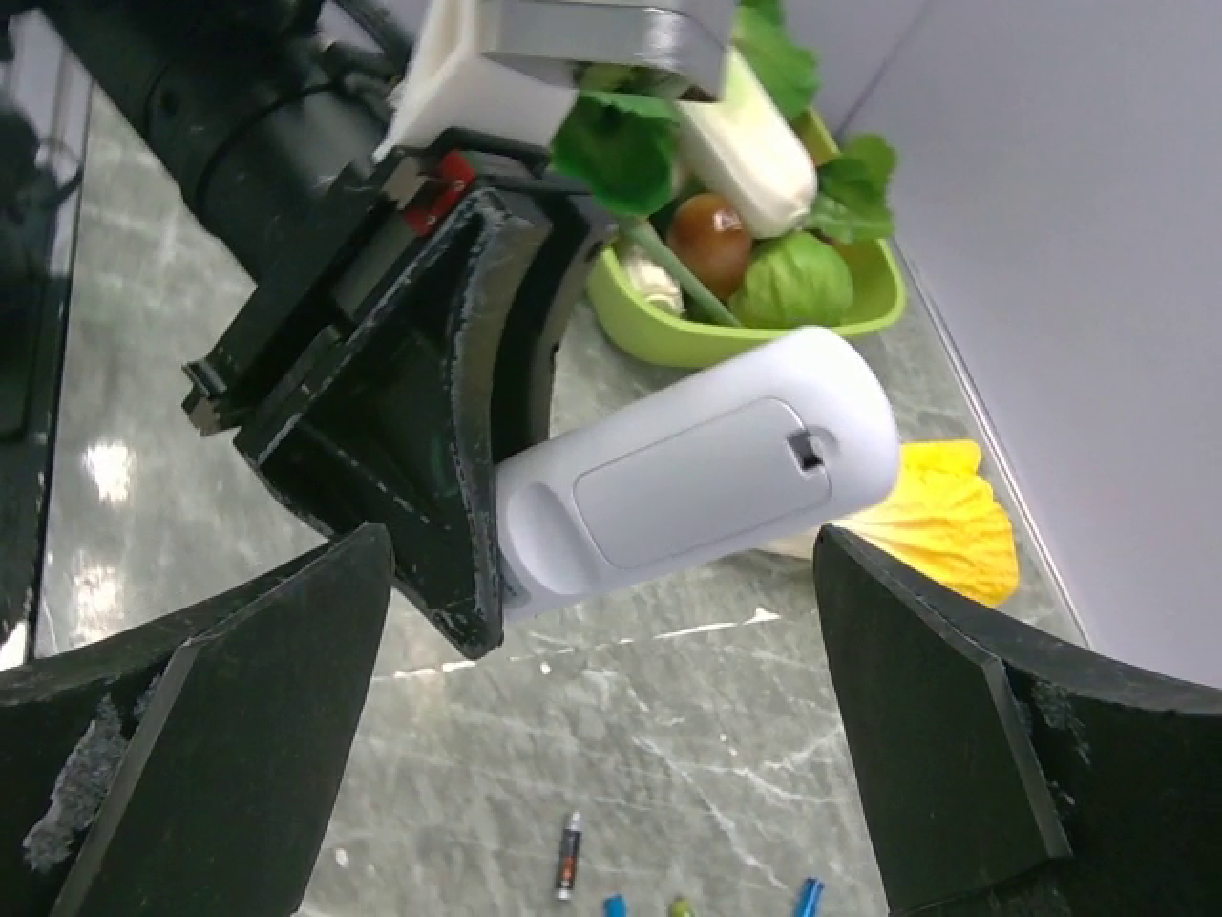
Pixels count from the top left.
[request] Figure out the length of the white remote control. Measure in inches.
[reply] 4.1 in.
